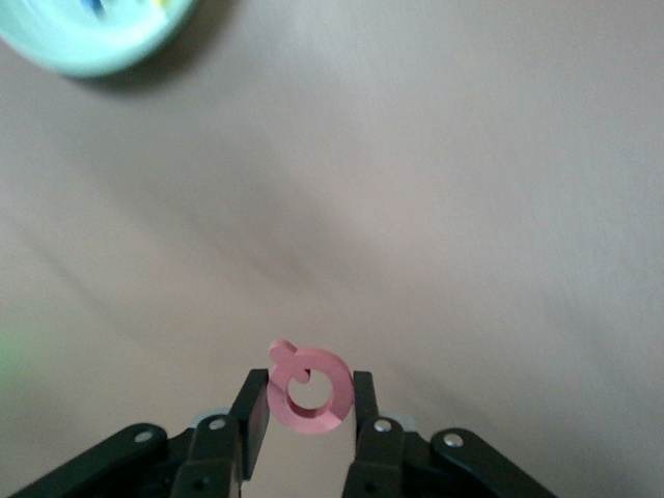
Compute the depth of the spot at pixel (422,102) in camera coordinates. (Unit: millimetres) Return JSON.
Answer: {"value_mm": 234}
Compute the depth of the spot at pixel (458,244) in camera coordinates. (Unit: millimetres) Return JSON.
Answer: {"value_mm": 245}
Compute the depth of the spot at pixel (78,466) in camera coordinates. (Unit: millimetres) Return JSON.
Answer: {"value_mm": 96}
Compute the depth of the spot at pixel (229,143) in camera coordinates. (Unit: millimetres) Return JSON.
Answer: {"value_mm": 267}
